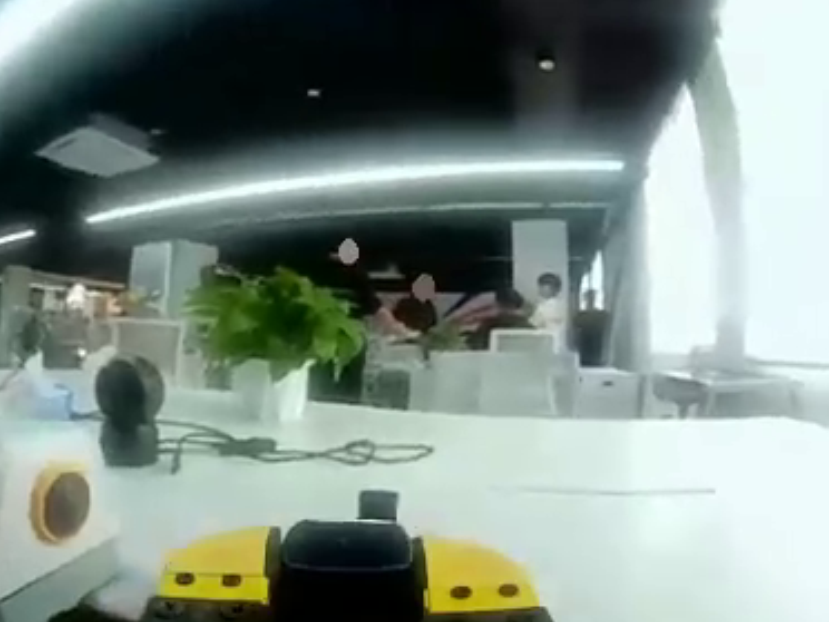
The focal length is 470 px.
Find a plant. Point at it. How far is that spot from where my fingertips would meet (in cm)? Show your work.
Where the fingertips would meet: at (405, 501), depth ≈ 12.8 cm
Plant: at (281, 317), depth ≈ 90.9 cm
Ahead = object depth − fingertip depth = 90.9 − 12.8 = 78.1 cm
Right of the fingertips ≈ -17.5 cm
Down from the fingertips ≈ -3.7 cm
Straight-line distance = √(ahead² + right² + down²) = √(78.1² + (-17.5)² + (-3.7)²) = 80.1 cm
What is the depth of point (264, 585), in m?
0.077
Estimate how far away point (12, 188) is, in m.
3.791
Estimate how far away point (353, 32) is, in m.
2.448
